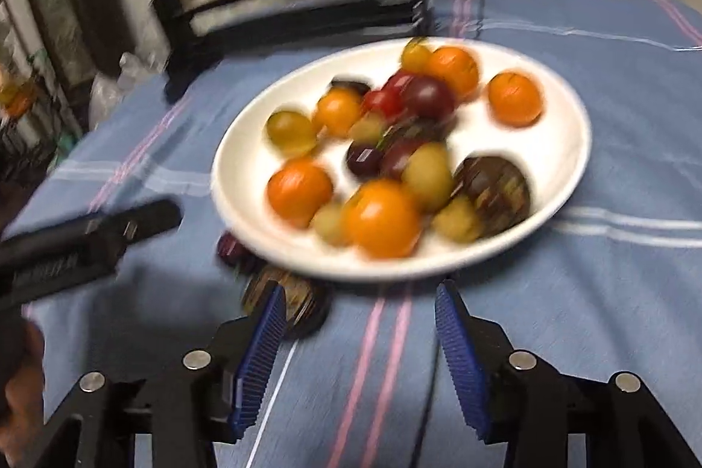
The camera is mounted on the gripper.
In image terms, the vertical direction the larger orange at (x=381, y=218) must move to reach the dark purple round fruit at (x=427, y=96) is up.
from the camera's view, the larger orange at (x=381, y=218) is, relative to the dark brown fruit at (x=495, y=183), on the left.
Horizontal move in the image needed to bring the white plate at (x=552, y=151) to the dark purple round fruit at (x=427, y=96): left.
Sliding the dark brown fruit at (x=495, y=183) over to the dark purple round fruit at (x=427, y=96) would move it in the image in this vertical direction: up.
Against the larger orange at (x=381, y=218), in depth from the camera, the dark purple round fruit at (x=427, y=96) is farther.
Pushing the dark brown fruit at (x=495, y=183) to the dark purple round fruit at (x=427, y=96) moves it, in depth from the camera, farther
